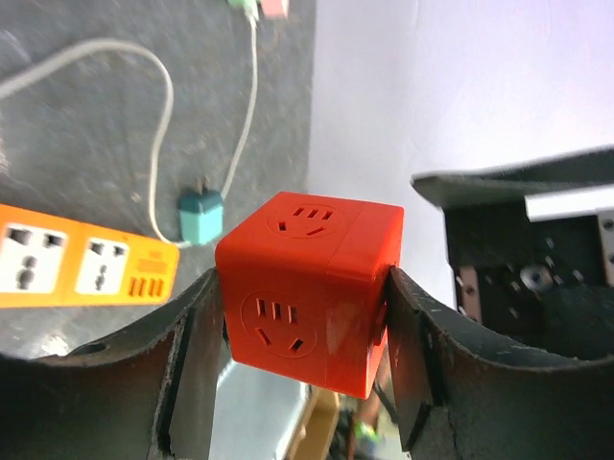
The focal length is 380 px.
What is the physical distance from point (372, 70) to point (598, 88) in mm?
366

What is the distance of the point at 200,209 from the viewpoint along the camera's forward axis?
34.8 centimetres

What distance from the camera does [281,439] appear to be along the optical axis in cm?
85.6

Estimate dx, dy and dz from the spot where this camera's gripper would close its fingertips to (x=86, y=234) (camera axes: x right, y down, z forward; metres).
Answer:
(-0.132, -0.017, 0.072)

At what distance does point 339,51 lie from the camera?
2.260 ft

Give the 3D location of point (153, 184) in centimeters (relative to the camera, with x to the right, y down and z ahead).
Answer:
(-13.3, -3.9, 31.3)

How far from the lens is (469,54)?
63.7cm

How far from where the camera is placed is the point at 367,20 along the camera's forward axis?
659 millimetres

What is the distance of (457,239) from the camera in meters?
0.246

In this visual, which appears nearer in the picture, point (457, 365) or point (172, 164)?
point (457, 365)

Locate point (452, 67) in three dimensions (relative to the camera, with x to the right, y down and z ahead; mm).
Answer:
(244, -286, 651)

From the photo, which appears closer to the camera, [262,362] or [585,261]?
[262,362]

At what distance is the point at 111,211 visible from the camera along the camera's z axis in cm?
27.6

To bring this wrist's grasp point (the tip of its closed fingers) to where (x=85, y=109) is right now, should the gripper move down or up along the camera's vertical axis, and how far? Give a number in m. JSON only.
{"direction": "up", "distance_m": 0.097}

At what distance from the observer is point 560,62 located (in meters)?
0.603

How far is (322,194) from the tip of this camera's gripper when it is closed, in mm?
659

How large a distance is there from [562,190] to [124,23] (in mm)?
301

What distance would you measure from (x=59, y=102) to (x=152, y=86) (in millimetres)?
84

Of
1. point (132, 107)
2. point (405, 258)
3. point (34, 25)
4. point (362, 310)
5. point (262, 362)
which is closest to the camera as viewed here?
point (362, 310)

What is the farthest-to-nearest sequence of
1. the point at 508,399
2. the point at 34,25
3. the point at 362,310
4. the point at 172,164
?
the point at 172,164 > the point at 34,25 > the point at 362,310 > the point at 508,399

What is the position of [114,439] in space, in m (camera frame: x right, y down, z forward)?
(-0.033, 0.035, 0.062)

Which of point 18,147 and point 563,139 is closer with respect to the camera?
point 18,147

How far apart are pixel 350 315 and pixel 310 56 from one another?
62.4cm

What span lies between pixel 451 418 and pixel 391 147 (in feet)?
2.276

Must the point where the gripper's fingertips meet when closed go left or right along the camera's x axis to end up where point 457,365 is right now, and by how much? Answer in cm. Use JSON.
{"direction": "right", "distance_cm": 3.0}

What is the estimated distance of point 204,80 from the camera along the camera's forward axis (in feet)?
1.184
